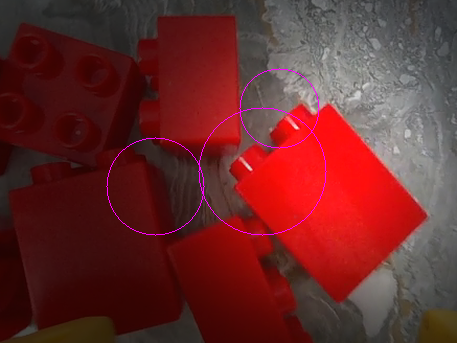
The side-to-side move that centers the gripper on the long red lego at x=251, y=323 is 3 mm left.
